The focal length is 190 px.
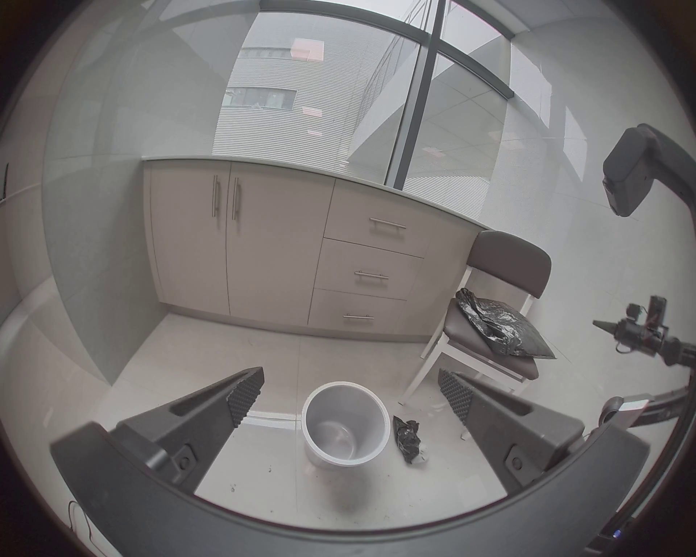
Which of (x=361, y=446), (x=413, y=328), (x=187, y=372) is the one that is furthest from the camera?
(x=413, y=328)

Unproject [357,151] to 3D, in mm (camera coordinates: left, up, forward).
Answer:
(-57, 736, 962)

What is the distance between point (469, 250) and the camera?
80.7 centimetres

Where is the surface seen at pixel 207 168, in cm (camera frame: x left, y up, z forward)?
(49.1, 38.4, 50.1)

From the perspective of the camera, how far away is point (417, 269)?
0.814 meters

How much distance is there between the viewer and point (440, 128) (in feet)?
2.969

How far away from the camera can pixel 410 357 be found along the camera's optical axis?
3.297 feet

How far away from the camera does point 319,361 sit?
2.787 feet

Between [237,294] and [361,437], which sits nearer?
[361,437]

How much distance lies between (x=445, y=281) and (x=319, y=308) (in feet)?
2.064

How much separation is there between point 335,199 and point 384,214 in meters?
0.192

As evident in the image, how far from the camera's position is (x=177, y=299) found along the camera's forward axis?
70.5 centimetres

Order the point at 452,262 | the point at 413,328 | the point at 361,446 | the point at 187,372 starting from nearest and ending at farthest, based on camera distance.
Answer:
the point at 361,446
the point at 187,372
the point at 452,262
the point at 413,328

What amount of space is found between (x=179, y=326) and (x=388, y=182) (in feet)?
4.634

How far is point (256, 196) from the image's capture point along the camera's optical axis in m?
0.584

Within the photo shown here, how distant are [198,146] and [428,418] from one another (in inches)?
69.88

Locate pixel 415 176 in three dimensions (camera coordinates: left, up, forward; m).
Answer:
(-0.420, 0.636, 1.036)

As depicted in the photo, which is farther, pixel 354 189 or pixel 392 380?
pixel 392 380

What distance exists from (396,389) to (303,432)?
0.571 m

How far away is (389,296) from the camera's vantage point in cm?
86.4

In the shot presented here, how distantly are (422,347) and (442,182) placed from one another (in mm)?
1082

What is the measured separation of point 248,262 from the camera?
0.691 metres

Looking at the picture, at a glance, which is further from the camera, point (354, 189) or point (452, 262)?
point (452, 262)
